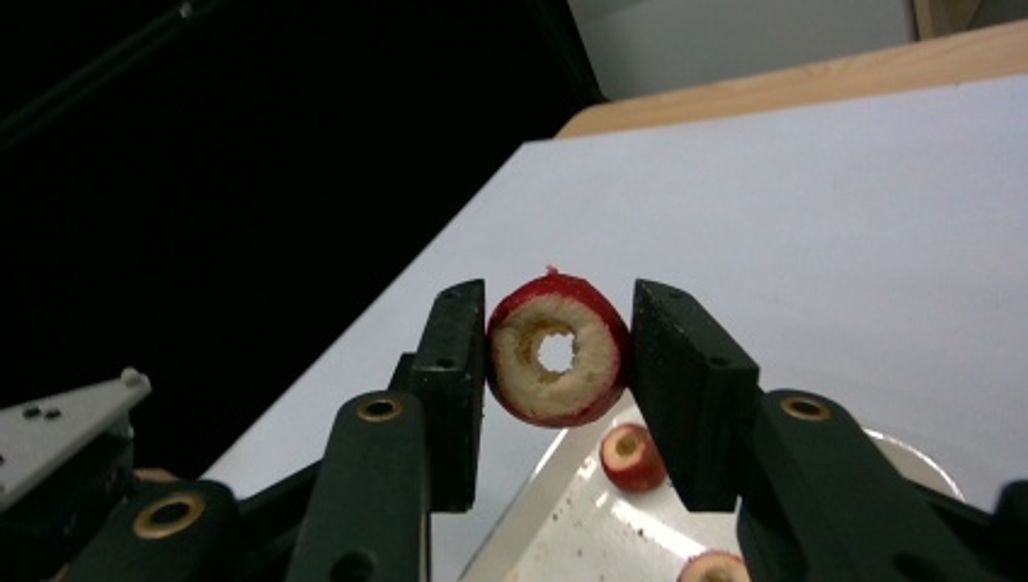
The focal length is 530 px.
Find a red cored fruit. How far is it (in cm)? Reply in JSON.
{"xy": [558, 398], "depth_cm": 8.8}
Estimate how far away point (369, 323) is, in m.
0.517
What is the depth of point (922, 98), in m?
0.308
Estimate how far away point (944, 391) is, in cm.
19.2
